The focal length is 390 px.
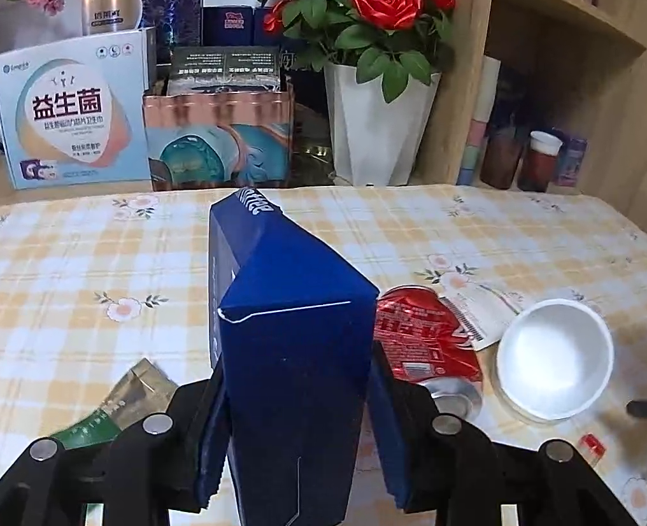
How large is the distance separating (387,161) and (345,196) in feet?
0.347

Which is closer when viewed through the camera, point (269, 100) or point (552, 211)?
point (269, 100)

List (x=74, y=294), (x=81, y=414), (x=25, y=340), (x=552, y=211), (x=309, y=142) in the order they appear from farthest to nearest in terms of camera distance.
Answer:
(x=309, y=142) > (x=552, y=211) > (x=74, y=294) > (x=25, y=340) > (x=81, y=414)

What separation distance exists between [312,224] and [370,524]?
1.068ft

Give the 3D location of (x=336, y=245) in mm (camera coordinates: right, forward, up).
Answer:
(14, 415, 18)

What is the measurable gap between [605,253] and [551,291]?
0.199 m

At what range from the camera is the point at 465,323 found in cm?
31.5

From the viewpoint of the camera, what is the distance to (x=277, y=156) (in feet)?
1.658

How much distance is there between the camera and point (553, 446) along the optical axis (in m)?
0.067

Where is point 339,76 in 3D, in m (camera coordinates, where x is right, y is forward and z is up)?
(0.024, 0.497, 0.255)

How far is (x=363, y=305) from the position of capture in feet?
0.320

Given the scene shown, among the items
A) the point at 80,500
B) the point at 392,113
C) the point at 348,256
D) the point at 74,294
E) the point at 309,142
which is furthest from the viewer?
the point at 309,142

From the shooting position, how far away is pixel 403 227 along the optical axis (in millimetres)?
461

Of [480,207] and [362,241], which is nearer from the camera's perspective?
[362,241]

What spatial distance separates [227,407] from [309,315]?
0.032m

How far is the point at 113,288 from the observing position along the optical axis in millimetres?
319

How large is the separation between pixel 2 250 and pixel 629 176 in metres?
1.098

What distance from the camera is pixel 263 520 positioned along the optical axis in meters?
0.118

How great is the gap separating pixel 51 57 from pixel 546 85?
1030 mm

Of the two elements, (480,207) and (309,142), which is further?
(309,142)

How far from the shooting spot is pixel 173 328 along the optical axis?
294mm

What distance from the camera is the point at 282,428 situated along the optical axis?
0.338 feet

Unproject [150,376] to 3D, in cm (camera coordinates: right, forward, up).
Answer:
(-11.6, 24.1, -7.8)
